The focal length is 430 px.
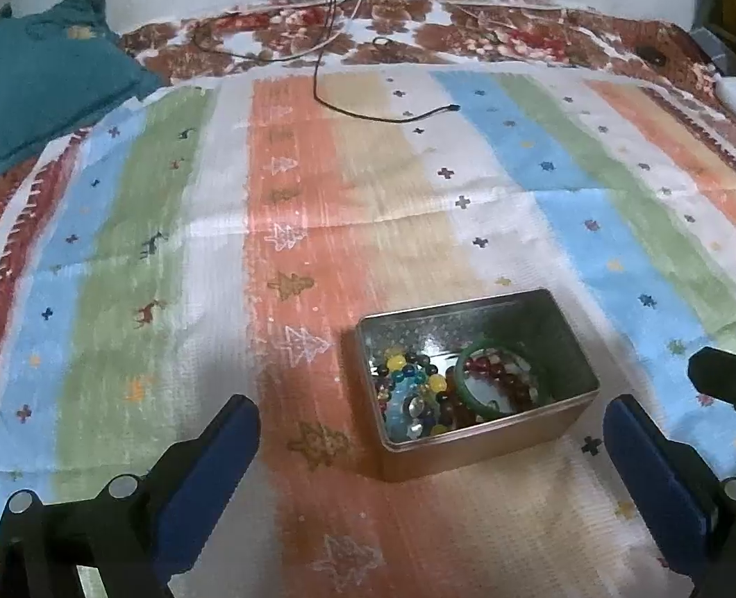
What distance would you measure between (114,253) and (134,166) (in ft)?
0.572

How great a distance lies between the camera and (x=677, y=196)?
48.1cm

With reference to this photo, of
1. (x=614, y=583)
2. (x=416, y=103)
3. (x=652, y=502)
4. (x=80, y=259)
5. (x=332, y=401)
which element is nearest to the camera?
(x=652, y=502)

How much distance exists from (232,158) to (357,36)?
48.3cm

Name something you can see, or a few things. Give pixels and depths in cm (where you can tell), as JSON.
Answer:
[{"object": "striped cloth", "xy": [355, 199], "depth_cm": 45.2}, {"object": "multicoloured bead bracelet", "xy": [410, 387]}, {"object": "green bangle", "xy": [467, 380]}, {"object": "teal pillow", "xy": [42, 81]}, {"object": "dark red bead bracelet", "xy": [511, 376]}, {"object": "black charger cable", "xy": [454, 108]}]

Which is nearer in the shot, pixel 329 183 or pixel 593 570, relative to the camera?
pixel 593 570

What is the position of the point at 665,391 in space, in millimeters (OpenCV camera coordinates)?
(247, 82, 290)

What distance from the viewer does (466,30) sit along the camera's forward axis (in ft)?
2.665

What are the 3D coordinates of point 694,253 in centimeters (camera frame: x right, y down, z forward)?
(39.2, -5.2, 40.4)

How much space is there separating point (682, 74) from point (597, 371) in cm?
104.5

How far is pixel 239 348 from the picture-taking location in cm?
32.5

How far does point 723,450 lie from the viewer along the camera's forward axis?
0.801 feet

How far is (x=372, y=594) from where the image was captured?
0.209 meters

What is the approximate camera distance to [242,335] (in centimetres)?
33.2

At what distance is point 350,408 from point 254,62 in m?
0.707

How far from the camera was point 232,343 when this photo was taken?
1.078 feet

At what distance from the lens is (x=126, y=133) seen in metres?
0.551

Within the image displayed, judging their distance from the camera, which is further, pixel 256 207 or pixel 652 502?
pixel 256 207
